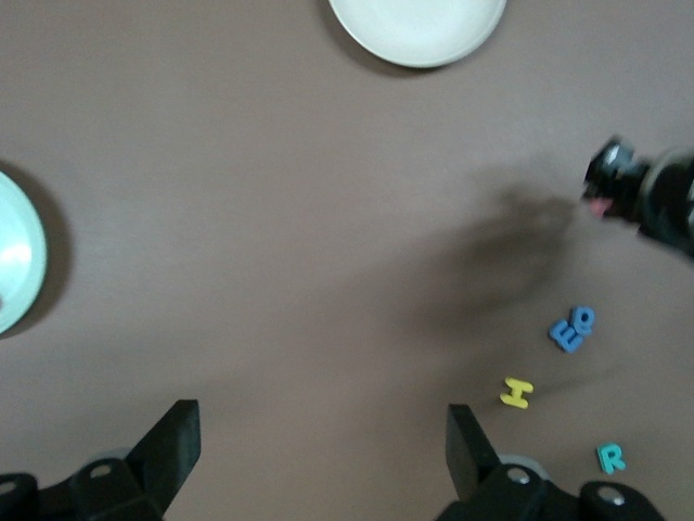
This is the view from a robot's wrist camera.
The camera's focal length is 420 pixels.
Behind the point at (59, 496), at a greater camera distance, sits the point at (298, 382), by 379 millimetres.
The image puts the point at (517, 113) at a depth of 482 millimetres.
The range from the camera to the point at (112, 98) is 447 millimetres.
